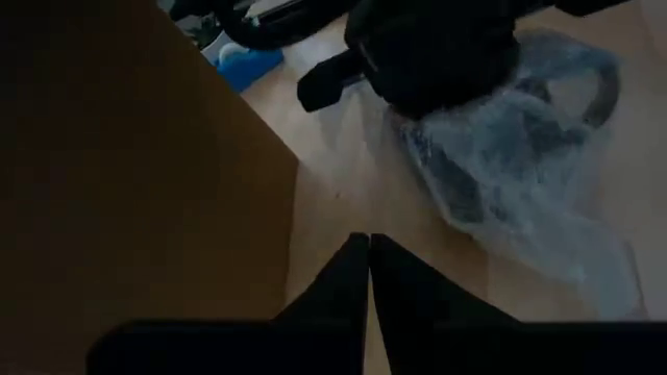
Quick one: the spot at pixel <359, 266> nearer the lens than the spot at pixel <626, 44>?

yep

How much more distant than the spot at pixel <187, 126> is the spot at pixel <411, 181>?

7.0 cm farther.

Work out how far the spot at pixel <437, 39> is from the camera's viewpoint.

Roughly 16.4 cm from the viewpoint.

